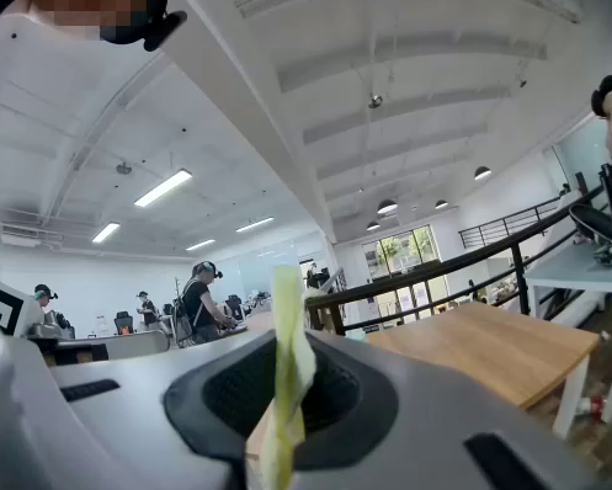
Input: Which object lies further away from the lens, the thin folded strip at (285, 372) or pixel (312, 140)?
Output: pixel (312, 140)
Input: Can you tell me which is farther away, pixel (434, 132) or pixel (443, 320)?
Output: pixel (434, 132)
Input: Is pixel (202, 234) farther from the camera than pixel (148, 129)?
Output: yes
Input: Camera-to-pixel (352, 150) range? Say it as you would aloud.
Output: three hundred ninety-eight centimetres
